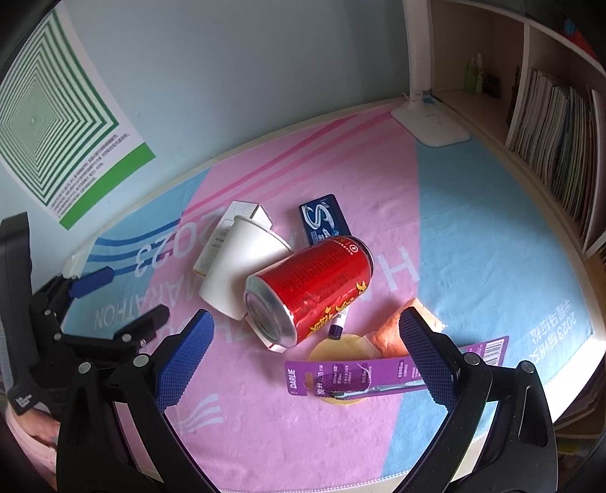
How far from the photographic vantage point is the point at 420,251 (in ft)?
0.803

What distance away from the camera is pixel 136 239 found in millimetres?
407

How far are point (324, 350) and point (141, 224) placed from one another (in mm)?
472

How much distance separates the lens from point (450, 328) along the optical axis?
193mm

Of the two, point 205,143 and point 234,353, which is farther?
point 205,143

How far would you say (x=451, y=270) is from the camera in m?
0.223

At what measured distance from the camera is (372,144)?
35.7 centimetres

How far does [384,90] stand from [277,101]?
0.250 m

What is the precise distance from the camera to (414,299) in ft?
0.666

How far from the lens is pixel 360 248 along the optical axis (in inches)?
7.86

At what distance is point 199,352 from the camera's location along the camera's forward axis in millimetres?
91

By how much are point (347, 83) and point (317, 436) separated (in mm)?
592

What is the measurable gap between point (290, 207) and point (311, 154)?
0.120 m

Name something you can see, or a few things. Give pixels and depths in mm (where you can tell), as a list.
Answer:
- blue gum pack [324,224]: 273 mm
- red can [314,292]: 160 mm
- orange wrapper [394,334]
- purple toothbrush card [378,374]: 172 mm
- bookshelf [549,114]

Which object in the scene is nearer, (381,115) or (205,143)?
(381,115)

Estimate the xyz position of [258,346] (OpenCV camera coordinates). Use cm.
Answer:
(-5.4, 11.1, 23.8)

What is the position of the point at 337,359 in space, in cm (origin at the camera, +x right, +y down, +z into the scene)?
(3.0, 10.9, 20.5)

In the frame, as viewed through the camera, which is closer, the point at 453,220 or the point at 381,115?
the point at 453,220
